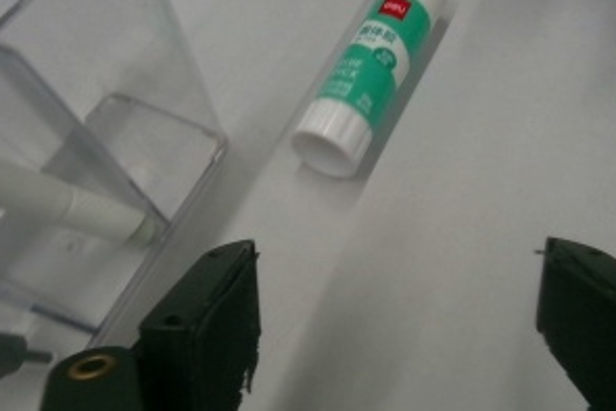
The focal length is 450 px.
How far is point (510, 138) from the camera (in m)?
0.173
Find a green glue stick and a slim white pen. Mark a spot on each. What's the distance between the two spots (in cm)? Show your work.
Green glue stick: at (347, 107), depth: about 14.8 cm
Slim white pen: at (38, 195), depth: about 10.1 cm
Offset in the image plane: about 7.7 cm
Depth offset = 14.8 - 10.1 = 4.7 cm
Distance = sqrt(offset in the image plane^2 + depth offset^2) = sqrt(7.7^2 + 4.7^2) = 9.0 cm
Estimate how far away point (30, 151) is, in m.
0.094
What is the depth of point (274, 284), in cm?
15.1
